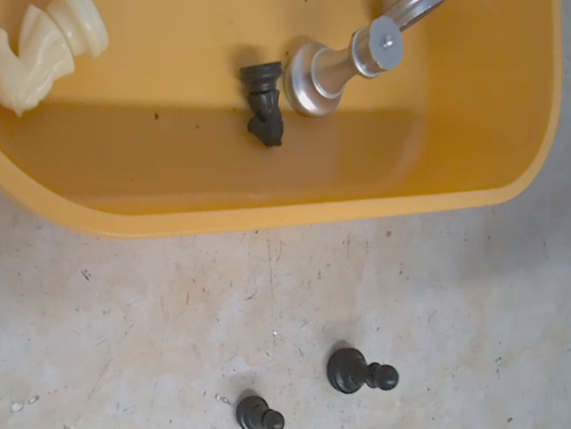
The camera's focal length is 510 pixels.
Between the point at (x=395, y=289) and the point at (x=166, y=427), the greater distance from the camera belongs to the point at (x=395, y=289).
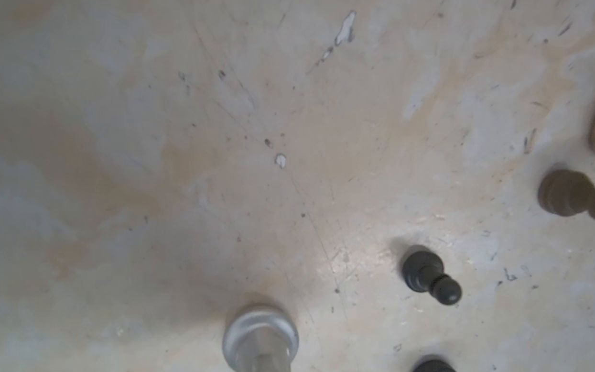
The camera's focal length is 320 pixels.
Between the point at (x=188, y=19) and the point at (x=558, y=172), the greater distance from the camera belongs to the point at (x=558, y=172).
